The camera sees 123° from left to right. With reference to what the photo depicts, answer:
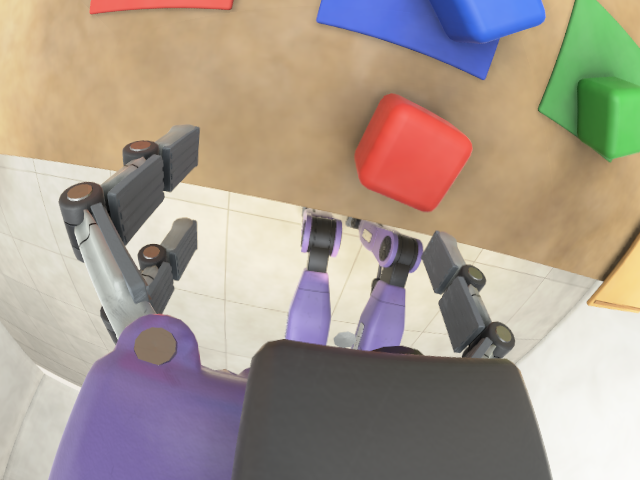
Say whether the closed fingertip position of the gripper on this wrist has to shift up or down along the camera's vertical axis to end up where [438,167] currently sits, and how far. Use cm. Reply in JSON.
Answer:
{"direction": "up", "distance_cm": 2.7}

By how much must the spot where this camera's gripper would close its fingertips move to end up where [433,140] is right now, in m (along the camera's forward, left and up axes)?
(-0.018, -0.058, 0.038)

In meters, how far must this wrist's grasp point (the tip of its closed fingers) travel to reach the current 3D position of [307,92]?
0.079

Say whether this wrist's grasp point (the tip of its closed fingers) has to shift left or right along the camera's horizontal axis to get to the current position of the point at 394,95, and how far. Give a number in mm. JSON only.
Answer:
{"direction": "right", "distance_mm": 43}

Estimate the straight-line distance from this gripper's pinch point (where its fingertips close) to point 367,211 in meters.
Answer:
0.072

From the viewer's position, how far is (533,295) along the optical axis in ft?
5.009

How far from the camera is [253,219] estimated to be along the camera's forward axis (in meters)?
1.244

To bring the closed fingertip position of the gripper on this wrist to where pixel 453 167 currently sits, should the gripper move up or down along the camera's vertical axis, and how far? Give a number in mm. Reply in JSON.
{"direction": "up", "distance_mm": 27}

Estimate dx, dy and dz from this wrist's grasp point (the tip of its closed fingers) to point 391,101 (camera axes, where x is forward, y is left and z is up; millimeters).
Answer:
(-13, -39, 61)

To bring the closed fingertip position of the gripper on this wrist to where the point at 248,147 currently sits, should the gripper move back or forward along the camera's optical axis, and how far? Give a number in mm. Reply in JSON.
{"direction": "forward", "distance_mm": 33}

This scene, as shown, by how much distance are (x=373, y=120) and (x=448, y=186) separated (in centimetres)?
5.7

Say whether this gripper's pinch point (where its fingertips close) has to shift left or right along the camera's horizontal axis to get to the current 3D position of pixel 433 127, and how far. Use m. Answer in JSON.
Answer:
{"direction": "right", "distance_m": 0.058}

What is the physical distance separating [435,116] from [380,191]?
52mm

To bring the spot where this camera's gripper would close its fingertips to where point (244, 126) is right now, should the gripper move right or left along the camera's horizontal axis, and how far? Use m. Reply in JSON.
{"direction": "left", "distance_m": 0.047}

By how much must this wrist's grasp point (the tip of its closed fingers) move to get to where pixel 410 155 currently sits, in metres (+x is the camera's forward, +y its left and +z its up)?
(-0.012, -0.047, 0.031)

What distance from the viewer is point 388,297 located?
70.8 centimetres

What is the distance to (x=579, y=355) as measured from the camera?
4.729 feet

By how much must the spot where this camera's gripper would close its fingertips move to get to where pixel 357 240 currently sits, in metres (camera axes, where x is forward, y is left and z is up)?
(1.144, -0.166, -0.014)

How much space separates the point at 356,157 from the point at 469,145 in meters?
0.066

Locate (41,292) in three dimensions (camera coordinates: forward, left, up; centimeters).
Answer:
(171.8, 236.9, -44.7)
